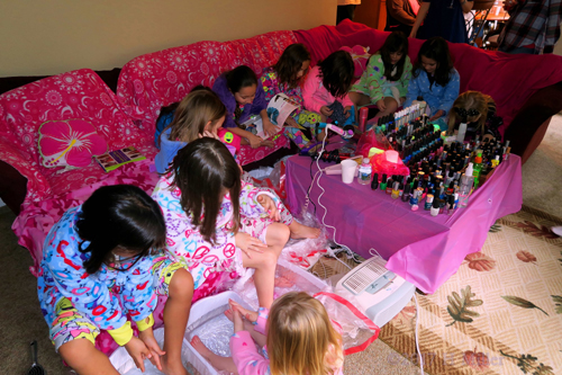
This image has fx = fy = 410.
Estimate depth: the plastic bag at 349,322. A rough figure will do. Approx. 1.3 m
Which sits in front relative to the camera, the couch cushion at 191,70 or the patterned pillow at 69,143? The patterned pillow
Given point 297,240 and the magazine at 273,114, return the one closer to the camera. Point 297,240
